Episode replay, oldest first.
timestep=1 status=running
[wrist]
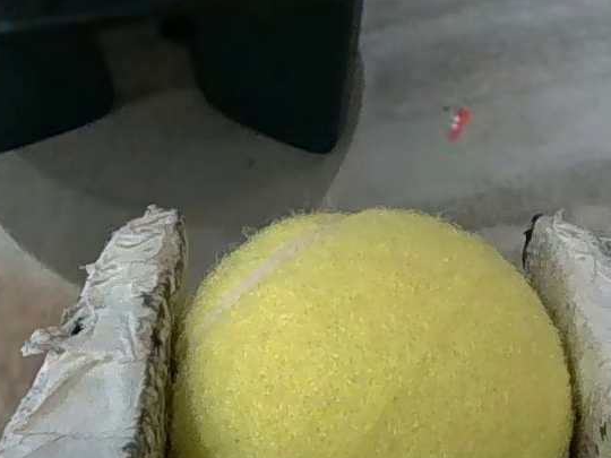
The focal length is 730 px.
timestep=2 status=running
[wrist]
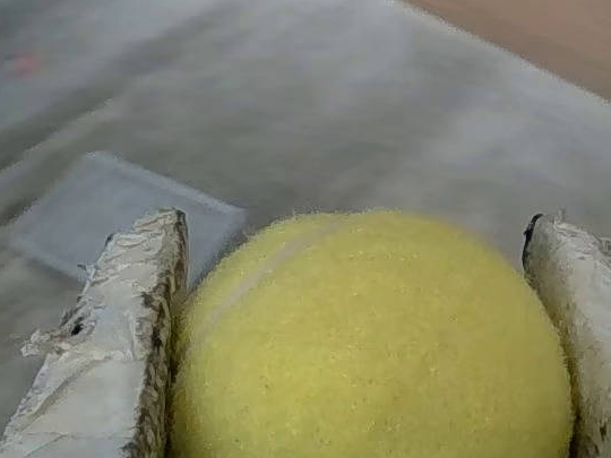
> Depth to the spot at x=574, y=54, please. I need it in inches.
approx. 43.6 inches
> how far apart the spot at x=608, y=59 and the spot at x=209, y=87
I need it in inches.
approx. 23.7 inches
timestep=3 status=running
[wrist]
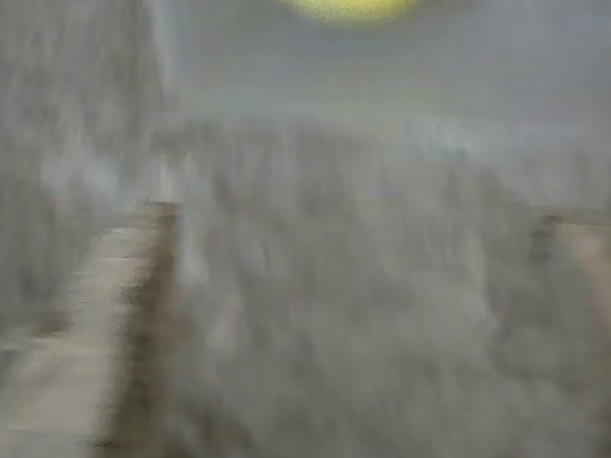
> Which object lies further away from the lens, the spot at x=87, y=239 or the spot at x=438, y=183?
the spot at x=87, y=239
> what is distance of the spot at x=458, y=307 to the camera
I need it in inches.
approx. 12.6 inches
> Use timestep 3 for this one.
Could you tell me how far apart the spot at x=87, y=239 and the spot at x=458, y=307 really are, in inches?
approx. 7.1 inches
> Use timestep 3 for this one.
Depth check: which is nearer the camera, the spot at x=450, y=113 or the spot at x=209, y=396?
the spot at x=450, y=113
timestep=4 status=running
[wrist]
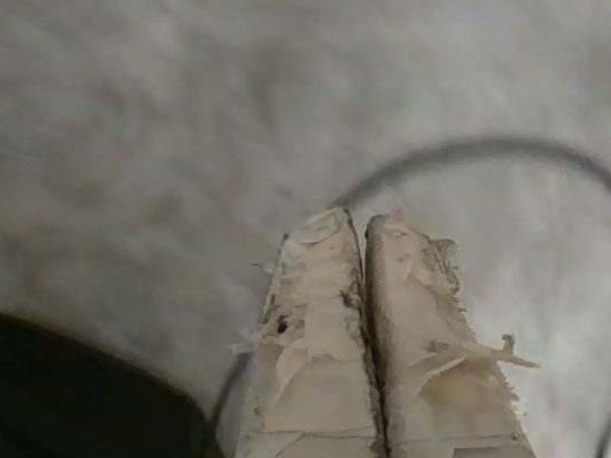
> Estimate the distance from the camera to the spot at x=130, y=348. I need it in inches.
approx. 20.7 inches
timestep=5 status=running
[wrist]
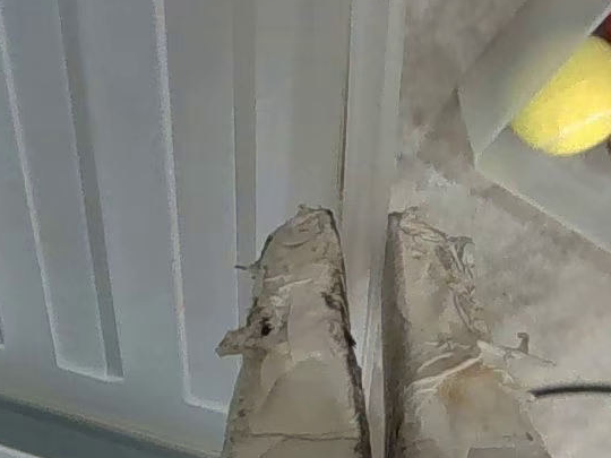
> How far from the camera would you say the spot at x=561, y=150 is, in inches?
approx. 16.0 inches
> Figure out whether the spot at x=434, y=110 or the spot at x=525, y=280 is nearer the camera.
the spot at x=434, y=110
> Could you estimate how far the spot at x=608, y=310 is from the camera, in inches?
approx. 22.0 inches
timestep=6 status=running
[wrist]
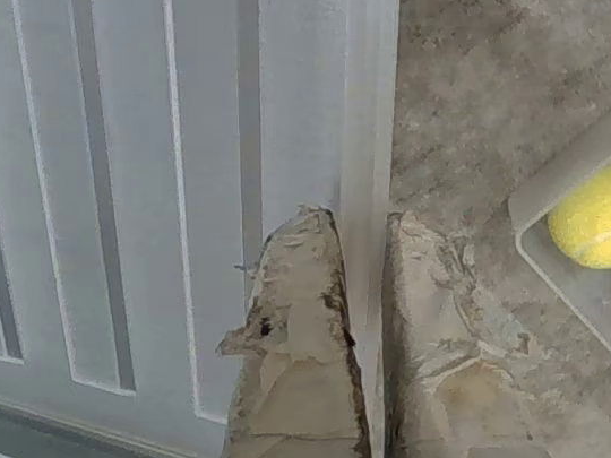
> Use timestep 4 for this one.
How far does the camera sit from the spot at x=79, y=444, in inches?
approx. 13.3 inches
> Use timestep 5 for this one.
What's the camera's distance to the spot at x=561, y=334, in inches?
approx. 22.4 inches
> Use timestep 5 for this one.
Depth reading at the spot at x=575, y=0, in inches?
approx. 14.6 inches
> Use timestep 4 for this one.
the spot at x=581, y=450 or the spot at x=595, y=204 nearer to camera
the spot at x=595, y=204
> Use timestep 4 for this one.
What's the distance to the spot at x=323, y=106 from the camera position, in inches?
approx. 17.8 inches
